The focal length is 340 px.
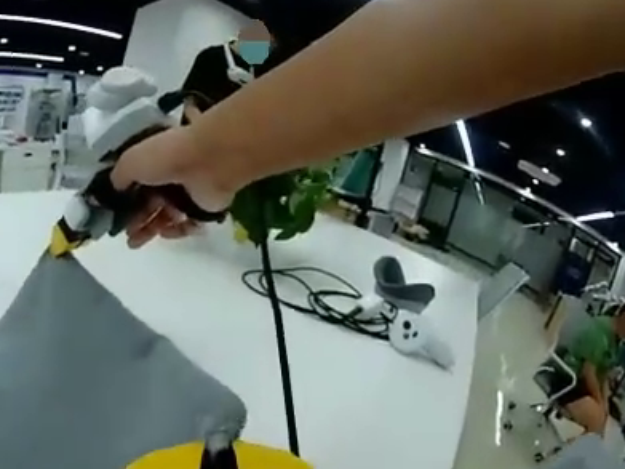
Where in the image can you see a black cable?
(315, 300)

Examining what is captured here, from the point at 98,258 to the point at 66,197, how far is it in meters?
0.497

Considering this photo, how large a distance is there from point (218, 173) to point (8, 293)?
0.366 metres

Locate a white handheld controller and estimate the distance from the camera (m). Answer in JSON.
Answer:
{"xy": [411, 324], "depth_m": 0.567}

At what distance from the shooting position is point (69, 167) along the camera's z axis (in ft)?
7.033

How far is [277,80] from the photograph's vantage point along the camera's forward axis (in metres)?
0.186

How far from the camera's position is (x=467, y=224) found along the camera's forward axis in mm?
6182

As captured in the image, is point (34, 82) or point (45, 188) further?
point (34, 82)

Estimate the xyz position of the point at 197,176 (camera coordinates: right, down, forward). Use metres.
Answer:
(-0.081, -0.043, 0.232)

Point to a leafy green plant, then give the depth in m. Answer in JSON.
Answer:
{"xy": [283, 204], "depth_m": 0.667}

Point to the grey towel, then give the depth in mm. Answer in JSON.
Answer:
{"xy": [3, 412], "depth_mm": 161}

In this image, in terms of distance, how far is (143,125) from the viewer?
248 millimetres

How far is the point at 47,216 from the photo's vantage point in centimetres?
63.0

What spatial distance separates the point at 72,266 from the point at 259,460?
11.14 inches

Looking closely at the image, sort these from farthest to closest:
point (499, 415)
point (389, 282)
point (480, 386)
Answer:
point (480, 386) > point (499, 415) > point (389, 282)

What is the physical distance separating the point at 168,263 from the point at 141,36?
377.0 centimetres

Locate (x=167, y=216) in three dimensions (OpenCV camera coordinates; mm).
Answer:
(-130, -19, 288)

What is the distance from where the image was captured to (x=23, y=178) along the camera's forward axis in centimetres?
182.6

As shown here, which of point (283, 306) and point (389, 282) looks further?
point (389, 282)

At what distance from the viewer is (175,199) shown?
0.271 meters

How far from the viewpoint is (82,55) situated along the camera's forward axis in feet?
13.667
